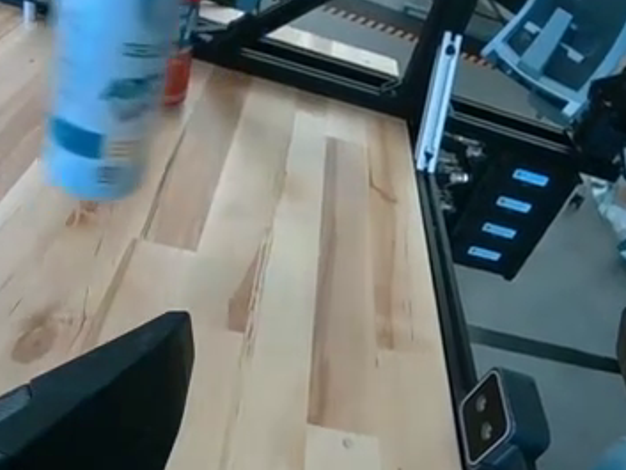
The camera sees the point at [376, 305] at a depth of 422 mm.
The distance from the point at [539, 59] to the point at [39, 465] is 2647 mm.
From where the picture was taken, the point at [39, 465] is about 66 mm away.
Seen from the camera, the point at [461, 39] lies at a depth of 614 mm.
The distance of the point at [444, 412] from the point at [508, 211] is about 440 mm.
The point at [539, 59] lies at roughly 2389 mm from the camera.
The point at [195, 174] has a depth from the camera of 484 mm.
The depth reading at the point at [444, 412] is 362 mm.
